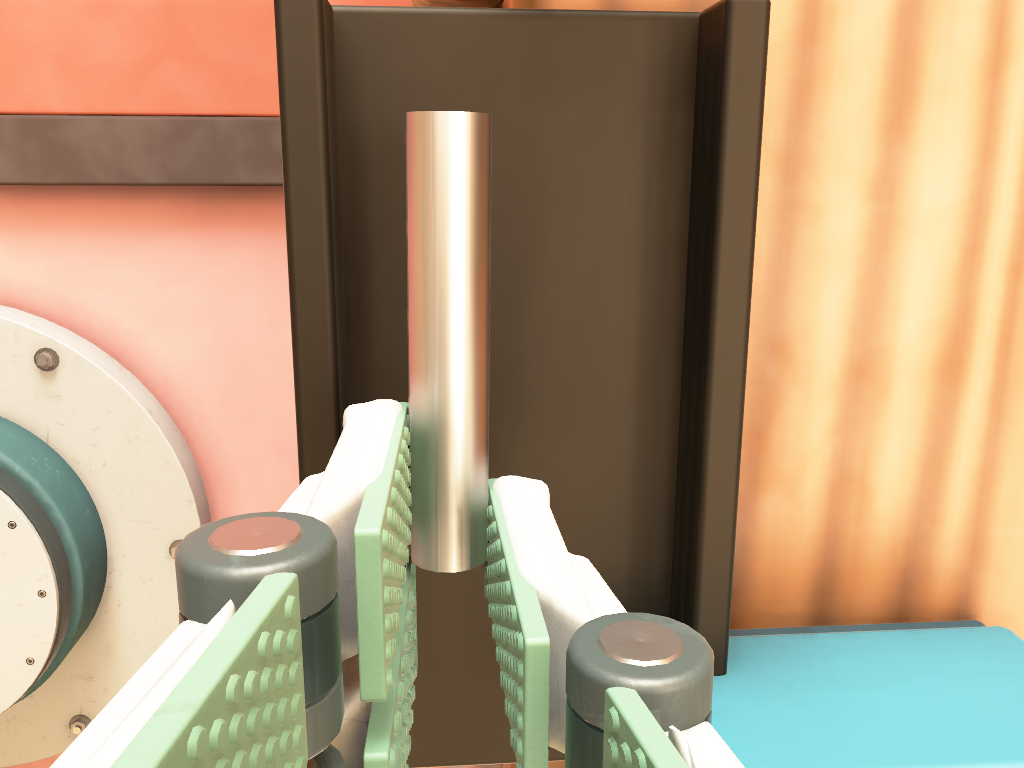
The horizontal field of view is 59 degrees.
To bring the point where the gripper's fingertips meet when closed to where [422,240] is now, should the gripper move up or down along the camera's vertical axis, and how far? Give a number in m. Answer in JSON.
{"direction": "up", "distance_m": 0.064}

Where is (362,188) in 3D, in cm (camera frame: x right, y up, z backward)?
(-3.6, 4.6, -21.4)

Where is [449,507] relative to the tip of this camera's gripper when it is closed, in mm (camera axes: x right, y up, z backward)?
(-1, 14, -5)

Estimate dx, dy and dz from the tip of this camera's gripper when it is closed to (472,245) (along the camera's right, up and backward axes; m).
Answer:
(0.004, 0.063, 0.005)

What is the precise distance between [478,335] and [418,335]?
0.037 ft

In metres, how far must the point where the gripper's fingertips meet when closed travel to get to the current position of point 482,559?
0.013

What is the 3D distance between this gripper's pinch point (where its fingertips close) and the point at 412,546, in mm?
15

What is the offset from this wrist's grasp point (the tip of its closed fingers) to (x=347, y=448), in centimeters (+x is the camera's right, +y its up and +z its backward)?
(-1.6, 2.7, 1.7)

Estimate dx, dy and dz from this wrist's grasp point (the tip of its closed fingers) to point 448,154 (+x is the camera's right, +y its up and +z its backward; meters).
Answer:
(0.000, 0.079, 0.010)

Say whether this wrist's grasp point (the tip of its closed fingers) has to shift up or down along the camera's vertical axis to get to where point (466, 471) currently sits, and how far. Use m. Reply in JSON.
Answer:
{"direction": "up", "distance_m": 0.021}

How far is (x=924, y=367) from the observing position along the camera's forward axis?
0.249 m

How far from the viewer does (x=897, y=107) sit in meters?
0.231

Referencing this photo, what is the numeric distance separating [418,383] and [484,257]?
2.7 cm

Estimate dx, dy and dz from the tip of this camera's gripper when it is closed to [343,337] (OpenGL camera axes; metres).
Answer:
(-0.028, 0.049, -0.043)

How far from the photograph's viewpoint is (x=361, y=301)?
221mm

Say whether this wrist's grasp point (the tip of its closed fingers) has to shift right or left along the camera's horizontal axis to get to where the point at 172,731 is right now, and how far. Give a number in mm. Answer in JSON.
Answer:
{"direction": "left", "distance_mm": 17}

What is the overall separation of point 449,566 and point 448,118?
86 millimetres

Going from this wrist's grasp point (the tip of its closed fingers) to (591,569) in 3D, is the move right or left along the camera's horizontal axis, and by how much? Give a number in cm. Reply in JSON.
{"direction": "right", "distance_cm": 2.6}

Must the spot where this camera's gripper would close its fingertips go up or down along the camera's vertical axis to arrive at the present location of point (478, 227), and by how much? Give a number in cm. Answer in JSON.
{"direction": "up", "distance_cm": 6.7}

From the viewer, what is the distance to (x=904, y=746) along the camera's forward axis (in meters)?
0.199
